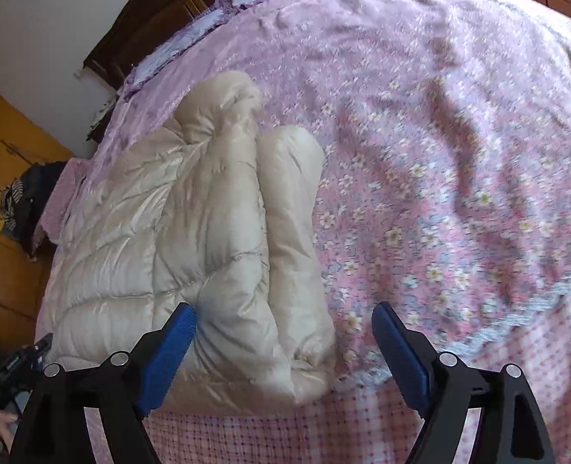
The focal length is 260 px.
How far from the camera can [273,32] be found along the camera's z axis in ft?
1.500

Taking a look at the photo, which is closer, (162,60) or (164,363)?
(164,363)

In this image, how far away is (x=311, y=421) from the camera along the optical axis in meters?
0.110

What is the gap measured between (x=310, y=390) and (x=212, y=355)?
0.160ft

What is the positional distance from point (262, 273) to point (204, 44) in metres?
1.062

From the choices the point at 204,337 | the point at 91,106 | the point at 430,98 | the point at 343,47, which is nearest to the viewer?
the point at 204,337

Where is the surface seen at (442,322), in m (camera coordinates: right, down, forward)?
(0.079, 0.045, 0.108)

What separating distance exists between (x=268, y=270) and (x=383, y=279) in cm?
6.4

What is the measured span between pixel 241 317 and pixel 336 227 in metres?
0.091

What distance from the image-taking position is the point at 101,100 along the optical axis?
58.18 inches

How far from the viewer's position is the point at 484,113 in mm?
140

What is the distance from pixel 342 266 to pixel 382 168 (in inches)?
2.85

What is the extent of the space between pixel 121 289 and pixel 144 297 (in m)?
0.023

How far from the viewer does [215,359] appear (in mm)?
108

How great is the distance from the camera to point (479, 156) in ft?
0.432

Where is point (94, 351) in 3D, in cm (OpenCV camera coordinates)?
(-13.2, 8.1, 13.0)

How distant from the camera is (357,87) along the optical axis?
0.715 feet

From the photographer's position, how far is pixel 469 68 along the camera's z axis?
16.2cm

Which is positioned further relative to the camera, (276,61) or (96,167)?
(96,167)

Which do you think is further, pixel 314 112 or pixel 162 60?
pixel 162 60

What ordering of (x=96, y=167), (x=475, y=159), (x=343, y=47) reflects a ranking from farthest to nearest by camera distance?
(x=96, y=167)
(x=343, y=47)
(x=475, y=159)

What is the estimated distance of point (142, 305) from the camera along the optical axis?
13.2 cm

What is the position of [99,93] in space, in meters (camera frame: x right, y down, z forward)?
(-1.452, -1.105, 1.428)
